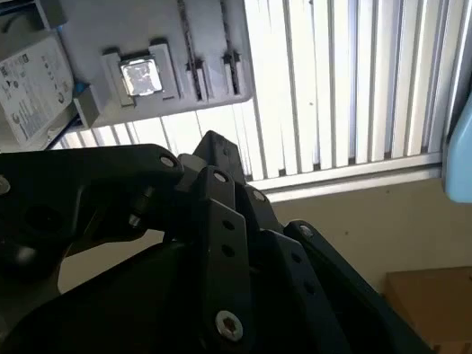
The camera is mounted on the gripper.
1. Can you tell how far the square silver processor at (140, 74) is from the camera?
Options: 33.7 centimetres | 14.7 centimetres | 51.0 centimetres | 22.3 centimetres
33.7 centimetres
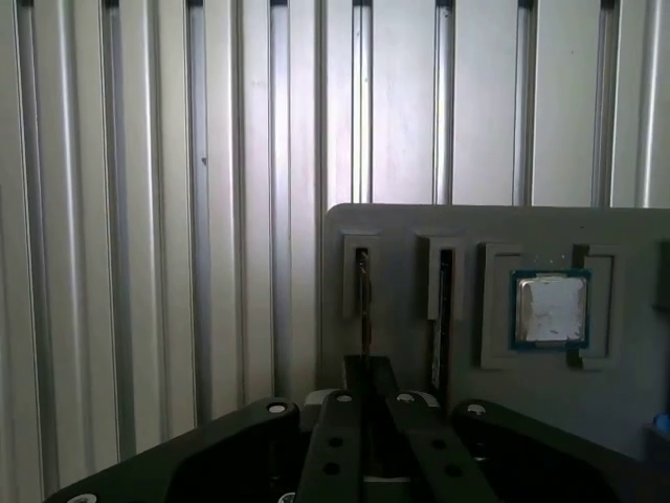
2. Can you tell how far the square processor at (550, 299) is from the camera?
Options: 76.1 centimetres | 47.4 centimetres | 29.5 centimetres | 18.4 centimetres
18.4 centimetres
